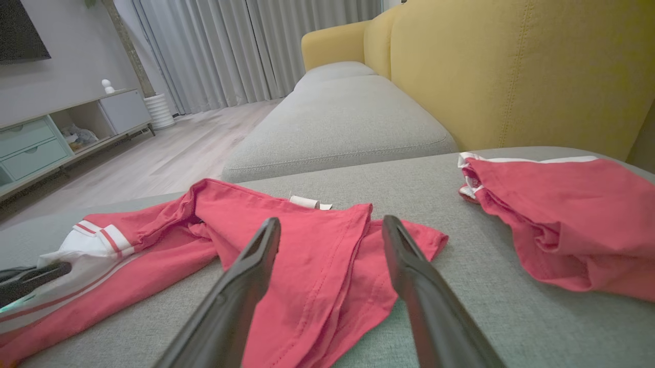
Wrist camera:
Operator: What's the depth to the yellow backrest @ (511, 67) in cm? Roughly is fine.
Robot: 43 cm.
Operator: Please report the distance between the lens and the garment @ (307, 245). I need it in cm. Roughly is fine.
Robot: 19 cm.
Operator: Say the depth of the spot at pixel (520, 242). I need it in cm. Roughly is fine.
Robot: 17 cm.
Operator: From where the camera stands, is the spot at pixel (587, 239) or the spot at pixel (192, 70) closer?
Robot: The spot at pixel (587, 239).
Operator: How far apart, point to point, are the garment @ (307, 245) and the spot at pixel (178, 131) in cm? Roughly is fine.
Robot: 305 cm.
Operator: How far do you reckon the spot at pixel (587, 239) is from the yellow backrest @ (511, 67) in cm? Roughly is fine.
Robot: 43 cm.
